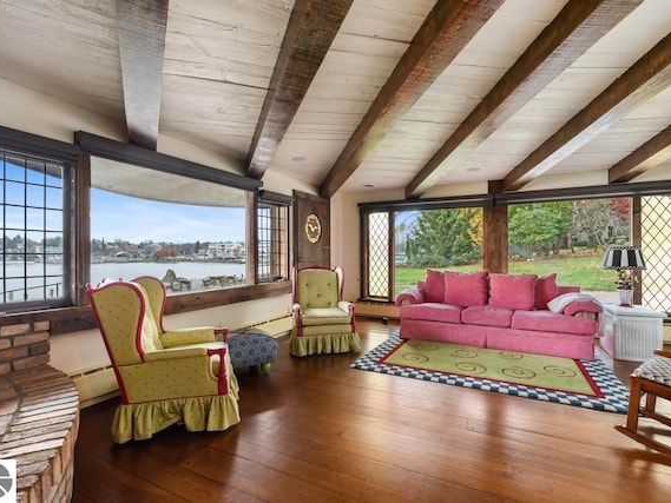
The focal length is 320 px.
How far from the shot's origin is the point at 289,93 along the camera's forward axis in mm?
2325

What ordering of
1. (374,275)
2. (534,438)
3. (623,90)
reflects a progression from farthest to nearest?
(374,275) → (623,90) → (534,438)

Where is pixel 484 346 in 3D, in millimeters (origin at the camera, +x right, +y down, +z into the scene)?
(1834, 1177, 3835)

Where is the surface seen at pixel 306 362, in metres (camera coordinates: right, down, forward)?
(-0.32, 1.21, 3.47)

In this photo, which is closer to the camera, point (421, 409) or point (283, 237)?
point (421, 409)

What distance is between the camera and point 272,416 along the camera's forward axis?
2336mm

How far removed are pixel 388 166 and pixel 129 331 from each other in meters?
3.49

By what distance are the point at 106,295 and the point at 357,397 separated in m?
1.95

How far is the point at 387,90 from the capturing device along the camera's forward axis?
247 centimetres

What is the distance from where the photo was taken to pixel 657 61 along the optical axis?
206 centimetres

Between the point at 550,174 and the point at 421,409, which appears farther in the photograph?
the point at 550,174

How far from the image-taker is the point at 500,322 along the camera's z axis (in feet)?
12.4

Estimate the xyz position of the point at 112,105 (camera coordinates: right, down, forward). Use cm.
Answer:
(-177, -116, 258)

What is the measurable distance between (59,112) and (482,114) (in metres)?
3.38

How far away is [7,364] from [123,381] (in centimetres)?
73

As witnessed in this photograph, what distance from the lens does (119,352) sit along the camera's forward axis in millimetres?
2080

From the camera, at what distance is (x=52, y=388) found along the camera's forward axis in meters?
1.91

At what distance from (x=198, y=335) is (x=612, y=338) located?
4.35m

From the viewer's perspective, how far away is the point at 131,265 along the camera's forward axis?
302 cm

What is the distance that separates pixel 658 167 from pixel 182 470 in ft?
19.4

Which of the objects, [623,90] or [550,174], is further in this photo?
[550,174]

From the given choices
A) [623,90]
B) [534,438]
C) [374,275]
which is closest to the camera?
[534,438]

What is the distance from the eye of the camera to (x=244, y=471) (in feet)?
5.74
